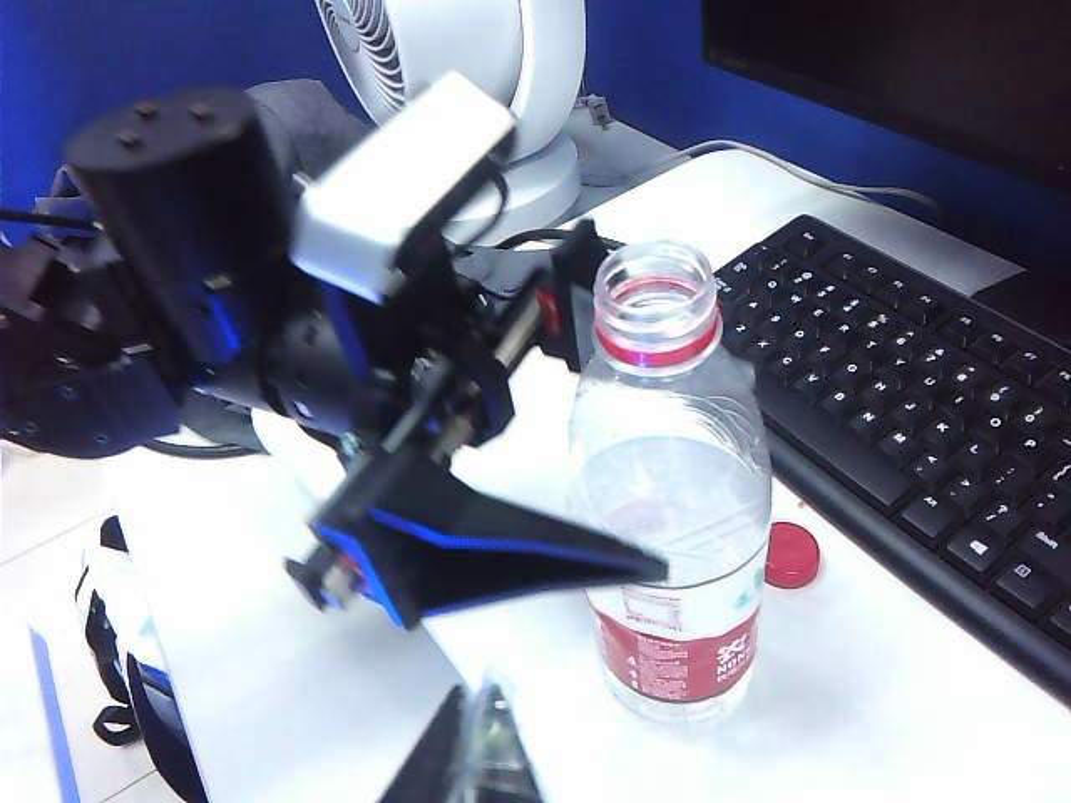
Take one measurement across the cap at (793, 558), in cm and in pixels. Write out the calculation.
Real size ~ 3.1 cm
Endpoints: (789, 589), (798, 526)
Size in the image = sqrt((798 - 789)**2 + (589 - 526)**2) = 64 px
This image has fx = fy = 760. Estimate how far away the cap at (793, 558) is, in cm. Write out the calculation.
Distance from the camera = focal length * real size / size in the image = 760 * 3.1 / 64 = 36.8 cm
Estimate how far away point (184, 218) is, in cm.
22.4
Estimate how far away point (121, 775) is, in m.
1.103
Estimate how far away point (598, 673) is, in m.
0.349
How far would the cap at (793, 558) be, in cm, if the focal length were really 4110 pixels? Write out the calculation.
Distance from the camera = focal length * real size / size in the image = 4110 * 3.1 / 64 = 199.1 cm
